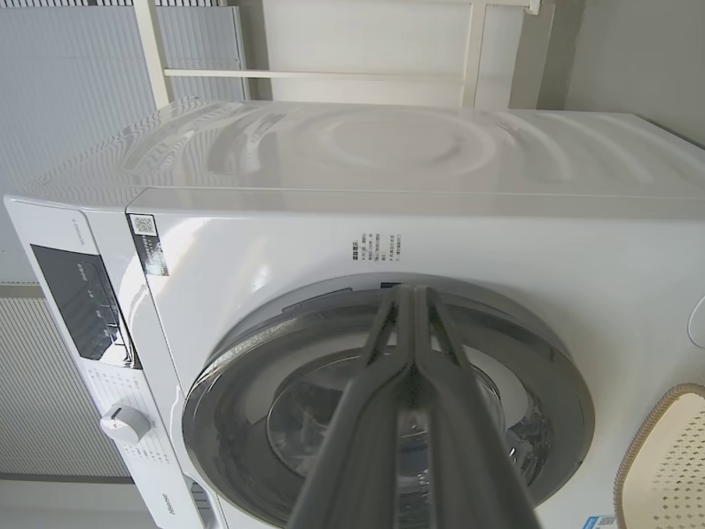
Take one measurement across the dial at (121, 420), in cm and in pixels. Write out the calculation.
Physical size ≈ 5.0 cm
Edges: (109, 408), (140, 439)
Apparent size = √((140 - 109)² + (439 - 408)²) = 44 px
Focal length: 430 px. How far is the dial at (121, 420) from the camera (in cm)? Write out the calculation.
Depth = focal length × physical size / apparent size = 430 × 5.0 / 44 = 48.9 cm
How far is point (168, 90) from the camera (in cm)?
94.2
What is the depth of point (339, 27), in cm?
98.8
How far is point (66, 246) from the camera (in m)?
0.381
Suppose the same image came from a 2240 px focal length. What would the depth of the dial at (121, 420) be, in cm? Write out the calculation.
Depth = focal length × physical size / apparent size = 2240 × 5.0 / 44 = 254.5 cm
